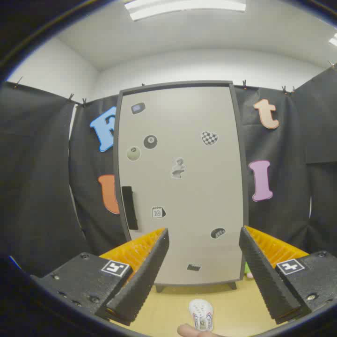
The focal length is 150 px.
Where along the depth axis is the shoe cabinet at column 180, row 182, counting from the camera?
42 centimeters
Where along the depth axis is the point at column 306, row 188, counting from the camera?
78 centimeters
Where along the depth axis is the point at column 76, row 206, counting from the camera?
98 centimeters
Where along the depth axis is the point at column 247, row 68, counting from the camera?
123 centimeters
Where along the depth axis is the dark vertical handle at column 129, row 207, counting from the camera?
43 centimeters
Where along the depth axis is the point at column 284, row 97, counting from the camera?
87 centimeters
